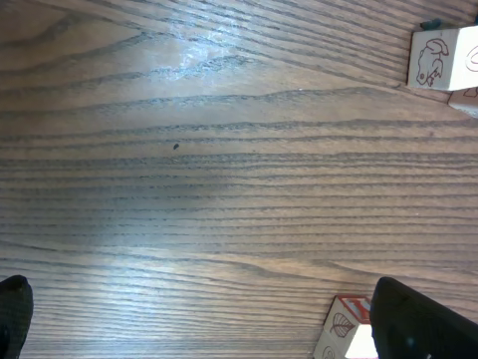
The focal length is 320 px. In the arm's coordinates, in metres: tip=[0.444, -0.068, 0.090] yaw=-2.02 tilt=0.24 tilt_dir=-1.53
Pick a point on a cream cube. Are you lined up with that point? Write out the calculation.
Cream cube: pixel (457, 55)
Going straight down, the gripper lands at: (158, 183)
Offset right in the image ~ 0.149 m
Offset up in the image ~ 0.069 m
Image right, in the arm's axes = (cos(yaw), sin(yaw)) = (cos(-2.02), sin(-2.02)) = (-0.434, -0.901)
Image up, in the arm's axes = (-sin(yaw), cos(yaw)) = (0.901, -0.434)
Move = offset right * image right + offset up * image up = 0.149 * (-0.434, -0.901) + 0.069 * (0.901, -0.434) = (-0.002, -0.164) m
Goal = tip + move = (0.444, -0.068) + (-0.002, -0.164) = (0.442, -0.232) m
Length of the move = sqrt((-0.002)**2 + (-0.164)**2) = 0.164 m
Lined up (within 0.02 m)? 0.164 >= 0.02, so no
